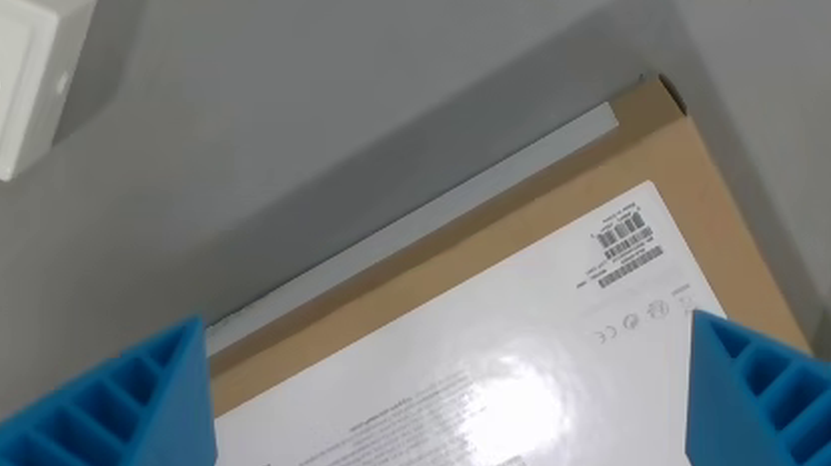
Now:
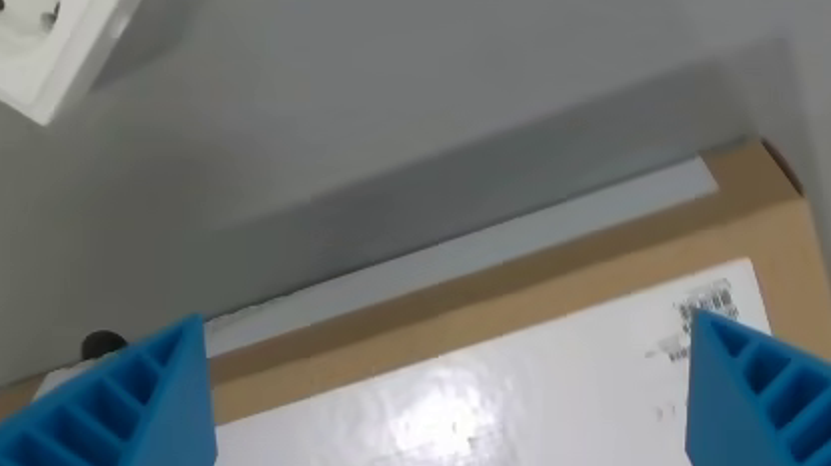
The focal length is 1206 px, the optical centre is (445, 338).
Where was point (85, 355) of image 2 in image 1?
hidden
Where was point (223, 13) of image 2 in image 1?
[152, 53]
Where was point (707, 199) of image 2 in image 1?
[609, 135]
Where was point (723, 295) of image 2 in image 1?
[635, 217]
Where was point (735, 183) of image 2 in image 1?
[633, 115]
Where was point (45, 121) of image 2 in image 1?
[7, 176]
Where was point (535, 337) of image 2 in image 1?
[475, 287]
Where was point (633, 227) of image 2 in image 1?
[547, 172]
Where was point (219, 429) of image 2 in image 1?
[216, 421]
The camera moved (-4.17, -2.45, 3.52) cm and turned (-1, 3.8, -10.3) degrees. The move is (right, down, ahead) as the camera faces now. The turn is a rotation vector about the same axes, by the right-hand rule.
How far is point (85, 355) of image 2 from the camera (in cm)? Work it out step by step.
In image 1: hidden, so can't triangulate
Depth by eye ~ 45.3 cm
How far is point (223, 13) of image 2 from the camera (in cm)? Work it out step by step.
In image 1: (152, 53)
Lens distortion: small
Corrected for the turn = (152, 53) rotated by (1, -3.8, 10.3) degrees = (124, -31)
Parallax in x = 124 - 223 = -99 px
Pixels from centre = 124 - 445 = -321 px
Depth = (focal length * move right - pixels from centre * move ahead) / parallax = (1206 * (-4.17) - (-321) * 3.52) / (-99) = (-5029.02 - (-1129.92)) / (-99) = -3899.1 / (-99) = 39.4 cm
